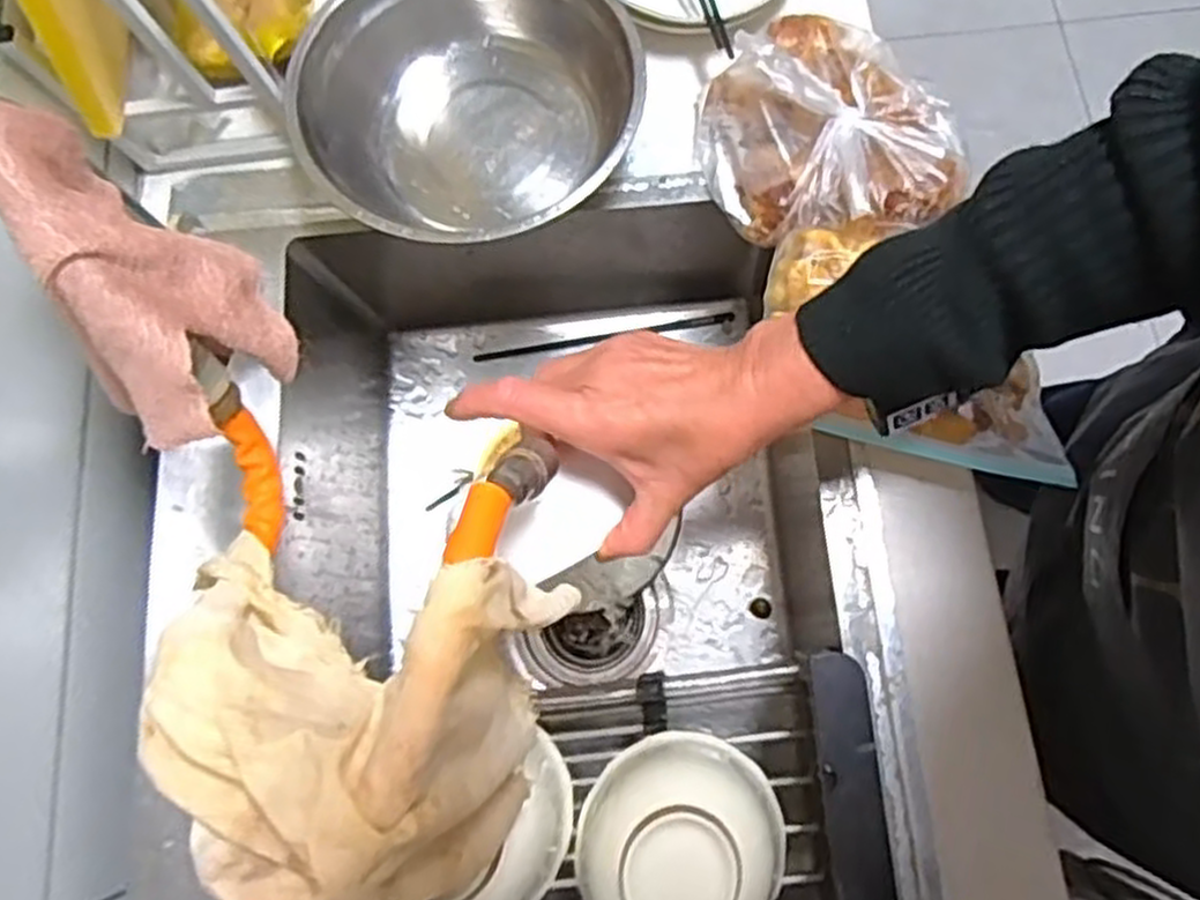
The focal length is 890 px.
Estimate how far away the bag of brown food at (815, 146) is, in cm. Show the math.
Opposite edges: (696, 144), (962, 146)
Actual size ≈ 18.2 cm
Apparent size = √((962 - 696)² + (146 - 144)²) = 266 px
Depth = focal length × actual size / apparent size = 890 × 18.2 / 266 = 60.9 cm
